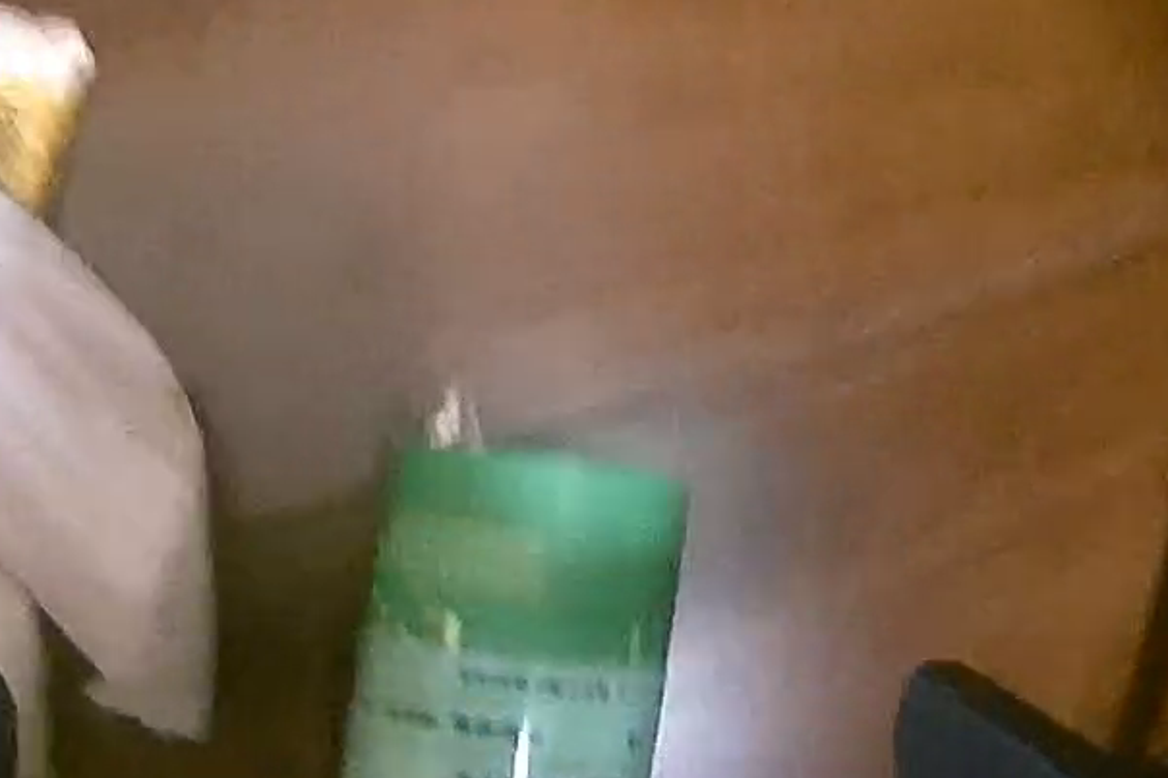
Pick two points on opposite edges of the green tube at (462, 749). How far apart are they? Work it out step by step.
Real size ~ 4.6 cm
Edge pixels: (344, 733), (652, 776)
Apparent size = sqrt((652 - 344)**2 + (776 - 733)**2) = 311 px
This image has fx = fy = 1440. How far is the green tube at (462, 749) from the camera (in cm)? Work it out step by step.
Depth = focal length * real size / apparent size = 1440 * 4.6 / 311 = 21.3 cm
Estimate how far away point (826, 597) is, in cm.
26.2
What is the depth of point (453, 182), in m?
0.265
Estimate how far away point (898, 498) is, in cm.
26.5
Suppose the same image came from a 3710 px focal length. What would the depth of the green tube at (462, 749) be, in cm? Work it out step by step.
Depth = focal length * real size / apparent size = 3710 * 4.6 / 311 = 54.9 cm
